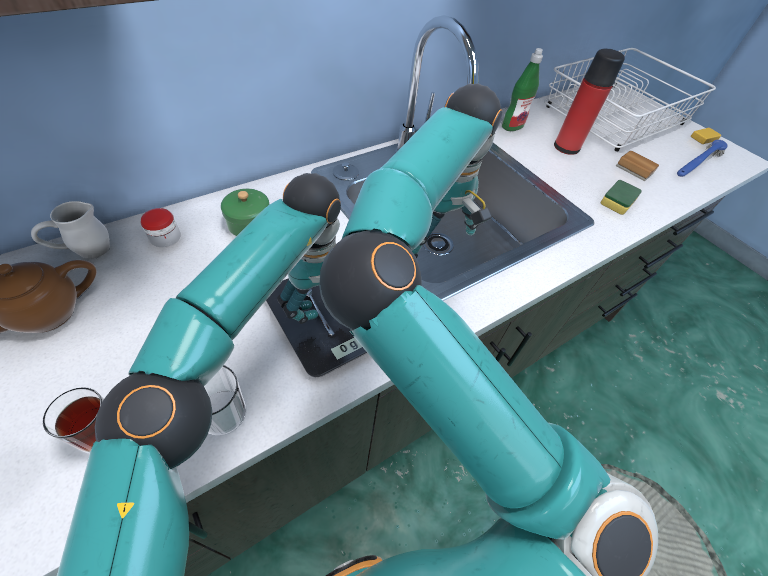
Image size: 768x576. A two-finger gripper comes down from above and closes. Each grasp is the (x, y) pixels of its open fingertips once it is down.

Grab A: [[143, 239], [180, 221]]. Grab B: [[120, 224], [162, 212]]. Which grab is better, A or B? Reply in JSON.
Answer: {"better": "A", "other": "misses"}

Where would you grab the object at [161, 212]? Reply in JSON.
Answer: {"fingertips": [[140, 235], [181, 221]]}

